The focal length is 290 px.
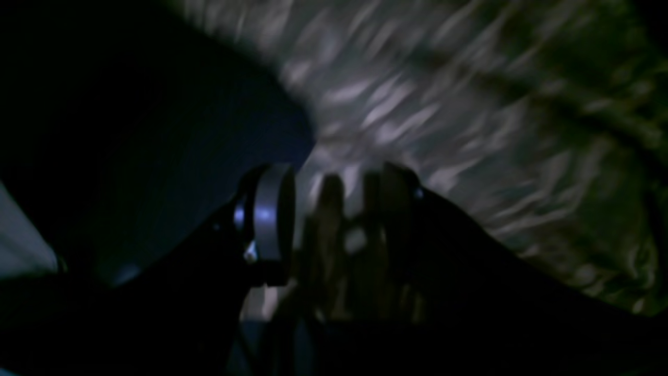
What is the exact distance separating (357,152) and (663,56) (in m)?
0.303

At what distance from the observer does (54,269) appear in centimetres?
21.2

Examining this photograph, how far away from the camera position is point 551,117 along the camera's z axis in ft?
0.837

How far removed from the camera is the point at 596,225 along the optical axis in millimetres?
242

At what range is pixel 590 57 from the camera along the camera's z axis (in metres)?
0.261

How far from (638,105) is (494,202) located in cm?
16.4

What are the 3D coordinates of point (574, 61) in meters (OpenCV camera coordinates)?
(0.222, -0.118, 0.262)

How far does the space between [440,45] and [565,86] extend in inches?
4.73

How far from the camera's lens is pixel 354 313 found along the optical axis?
229 mm

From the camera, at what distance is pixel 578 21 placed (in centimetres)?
26.5

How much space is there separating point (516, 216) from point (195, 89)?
0.975 ft

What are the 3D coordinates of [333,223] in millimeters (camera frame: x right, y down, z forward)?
(-1, 29, 237)

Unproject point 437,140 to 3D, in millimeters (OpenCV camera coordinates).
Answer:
(89, -41, 249)

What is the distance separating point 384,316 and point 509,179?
0.157 m

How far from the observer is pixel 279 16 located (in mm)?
264

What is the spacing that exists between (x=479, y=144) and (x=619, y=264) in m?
0.151

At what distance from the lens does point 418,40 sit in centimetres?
26.5

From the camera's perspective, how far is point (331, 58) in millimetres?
258
